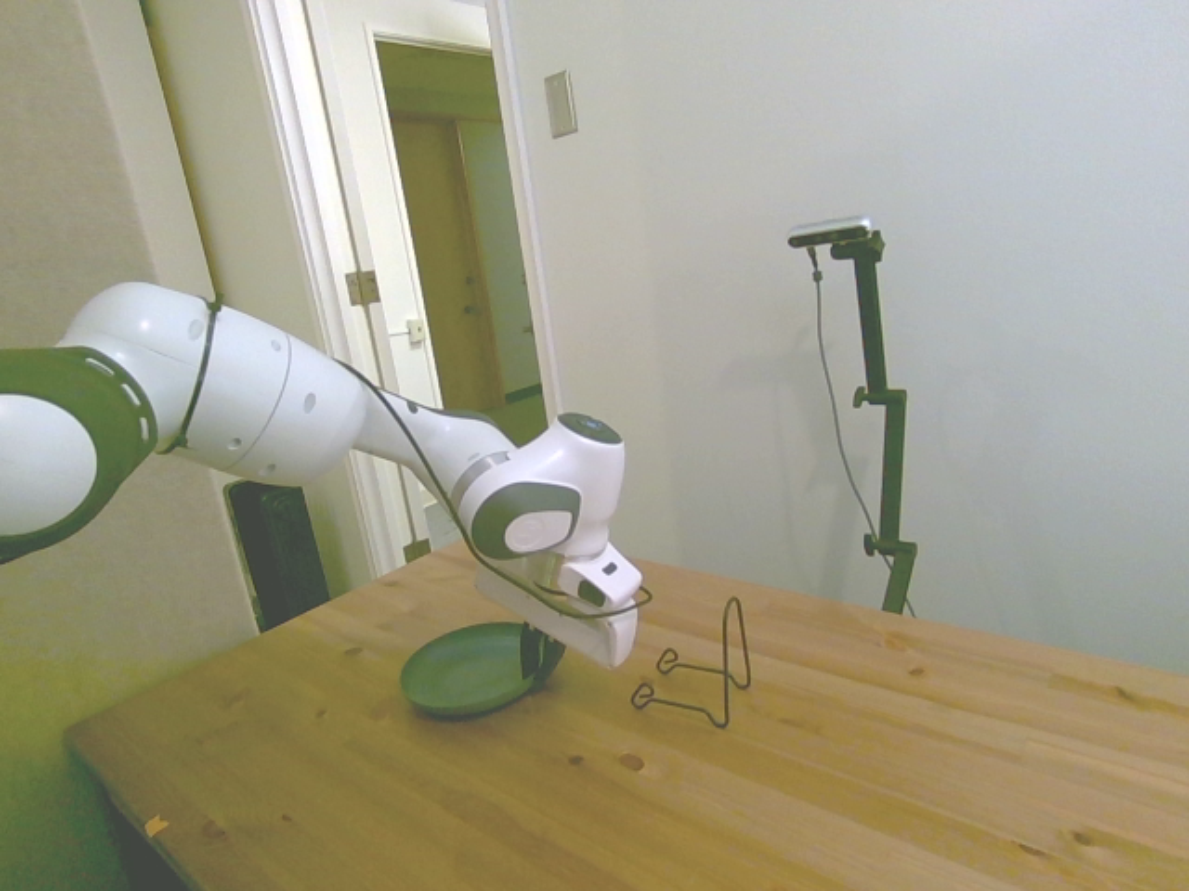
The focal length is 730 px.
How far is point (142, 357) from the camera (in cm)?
43.3
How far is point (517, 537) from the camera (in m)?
0.67
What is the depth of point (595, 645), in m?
0.78
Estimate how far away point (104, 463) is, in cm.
37.7
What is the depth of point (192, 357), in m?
0.45
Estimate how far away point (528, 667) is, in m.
0.85
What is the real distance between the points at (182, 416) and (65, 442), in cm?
9.5
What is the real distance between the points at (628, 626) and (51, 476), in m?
0.54
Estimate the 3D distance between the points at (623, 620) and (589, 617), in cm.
4.1
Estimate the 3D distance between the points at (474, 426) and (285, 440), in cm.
25.8
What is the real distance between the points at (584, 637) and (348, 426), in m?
0.38
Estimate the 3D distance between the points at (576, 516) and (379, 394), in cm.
21.3
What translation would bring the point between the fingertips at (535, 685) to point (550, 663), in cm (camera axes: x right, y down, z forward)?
2.0, -3.8, -4.0
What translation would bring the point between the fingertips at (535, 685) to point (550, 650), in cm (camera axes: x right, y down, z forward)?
2.0, -5.5, -4.5
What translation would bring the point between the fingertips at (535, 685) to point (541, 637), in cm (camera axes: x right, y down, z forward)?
0.9, -6.7, -3.8
